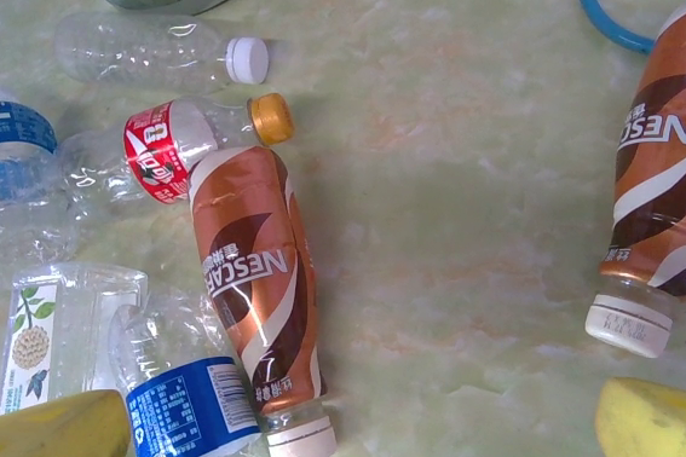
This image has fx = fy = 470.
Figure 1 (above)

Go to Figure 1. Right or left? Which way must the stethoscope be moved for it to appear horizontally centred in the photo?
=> left
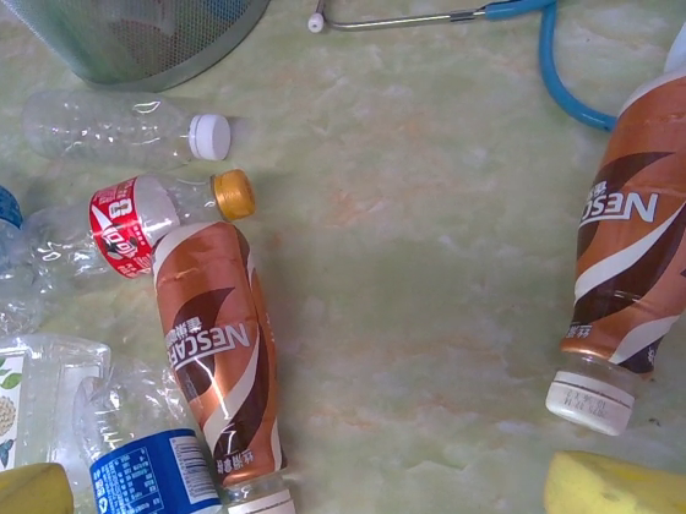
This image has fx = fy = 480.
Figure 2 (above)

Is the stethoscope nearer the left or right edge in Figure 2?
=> right
